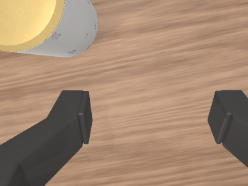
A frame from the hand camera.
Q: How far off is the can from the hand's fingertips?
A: 110 millimetres
